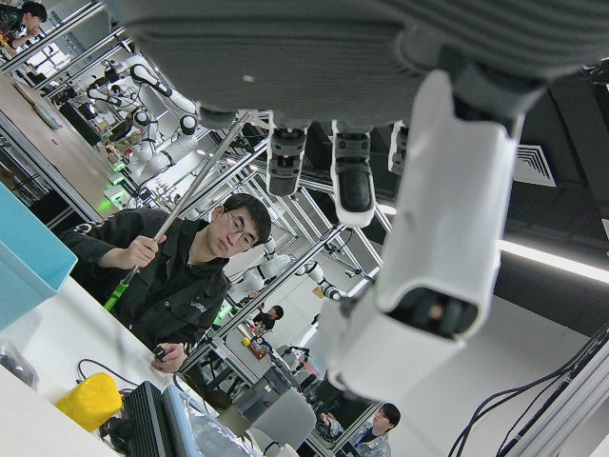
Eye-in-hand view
[request] Judging from the image, how far is the person at x=182, y=276 from the surface at x=45, y=432 in inches?
[reply] It comes to 40.9 in.
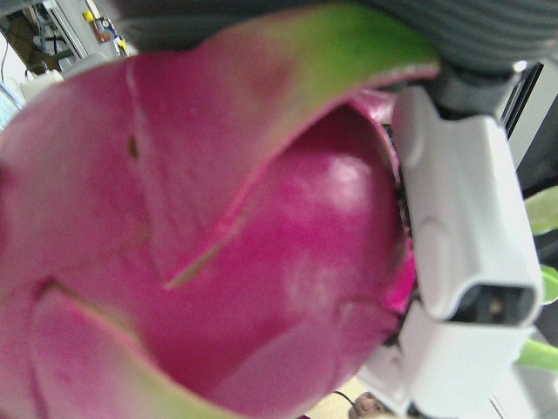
[request] Judging from the image, how far is the surface at x=177, y=286 from the fruit at x=219, y=236 in inches?
[reply] It comes to 0.6 in.
